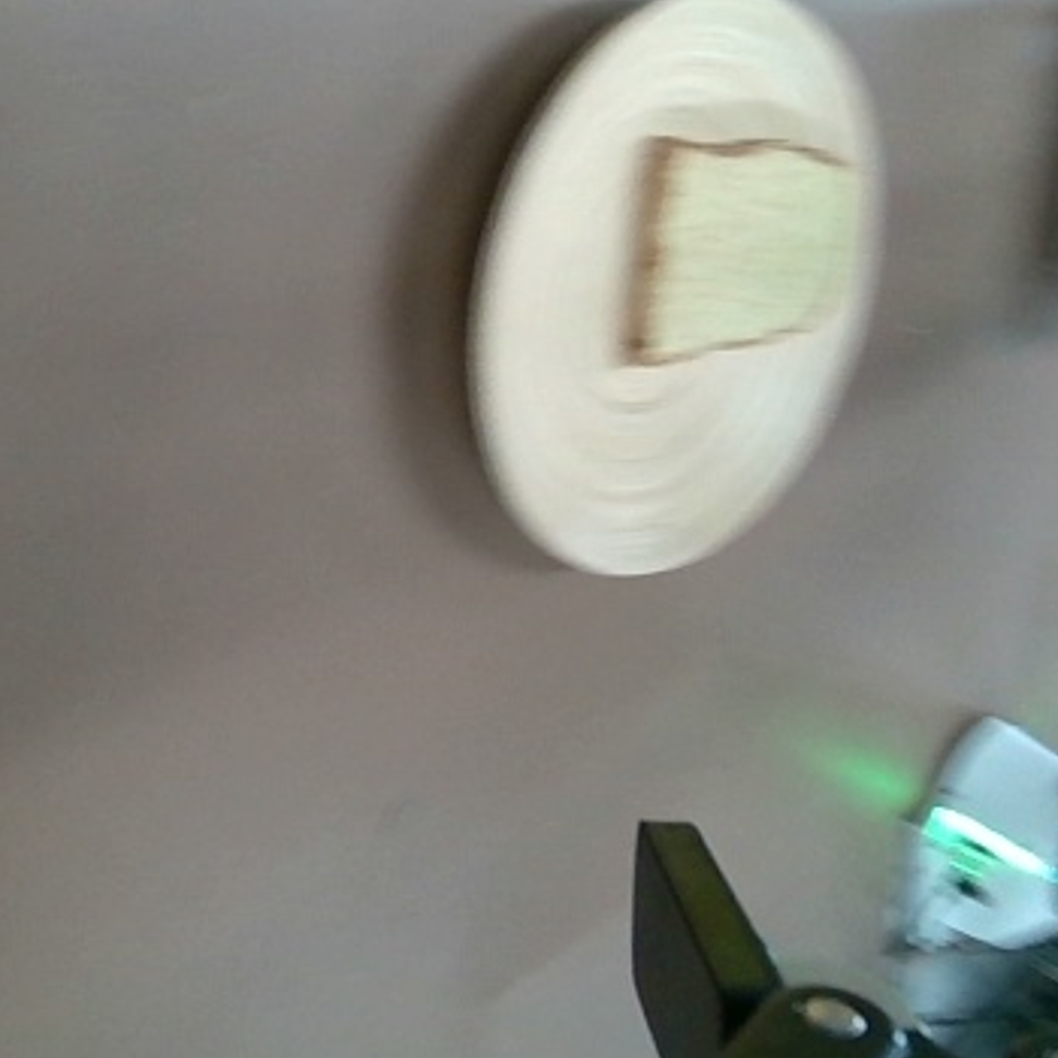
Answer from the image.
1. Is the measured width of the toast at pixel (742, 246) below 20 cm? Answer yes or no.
Yes
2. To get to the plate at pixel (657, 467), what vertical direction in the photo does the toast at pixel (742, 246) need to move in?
Down
